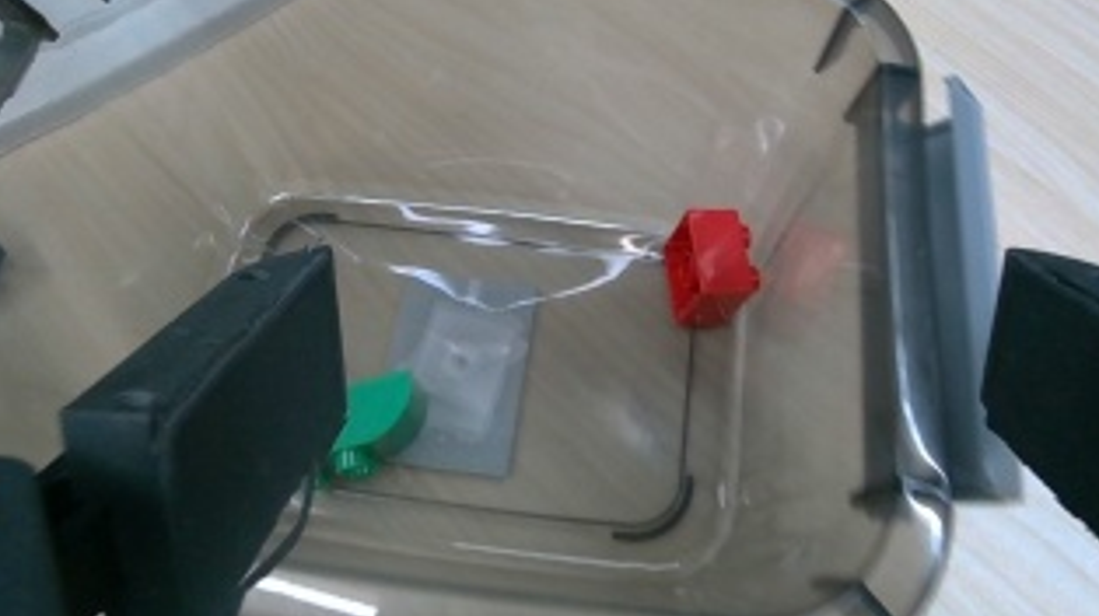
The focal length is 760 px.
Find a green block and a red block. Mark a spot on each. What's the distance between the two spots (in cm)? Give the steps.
Green block: at (376, 425), depth ≈ 23.3 cm
Red block: at (708, 271), depth ≈ 25.2 cm
Gap across the image ≈ 11.5 cm
Depth gap = 25.2 − 23.3 = 1.9 cm
Straight-line distance = √(gap across the image² + depth gap²) = √(11.5² + 1.9²) = 11.7 cm
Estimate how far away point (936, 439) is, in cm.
13.7
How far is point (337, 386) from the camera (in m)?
0.09
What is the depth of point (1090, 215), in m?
0.31
